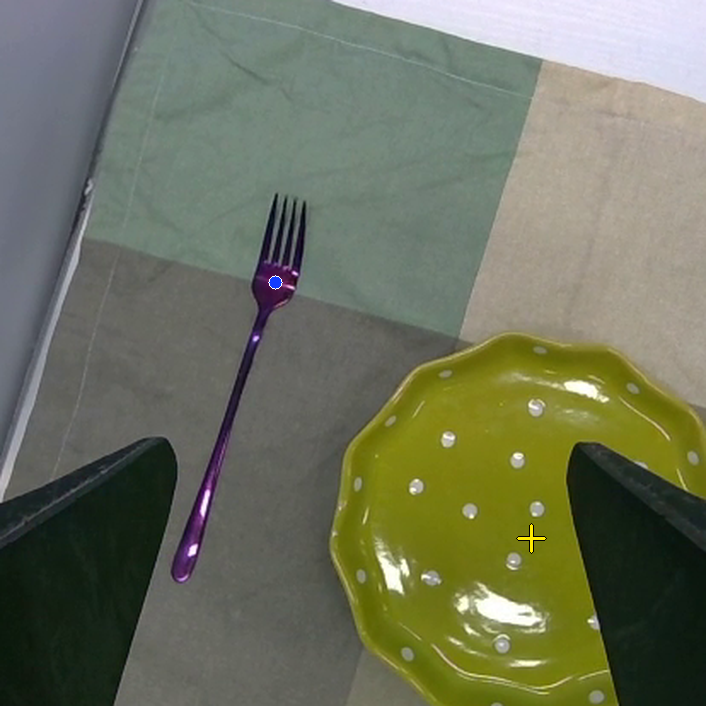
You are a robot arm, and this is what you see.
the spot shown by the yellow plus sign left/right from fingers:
Right 7.3 cm.
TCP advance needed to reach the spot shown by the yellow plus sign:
6.9 cm.
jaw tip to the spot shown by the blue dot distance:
22.6 cm.
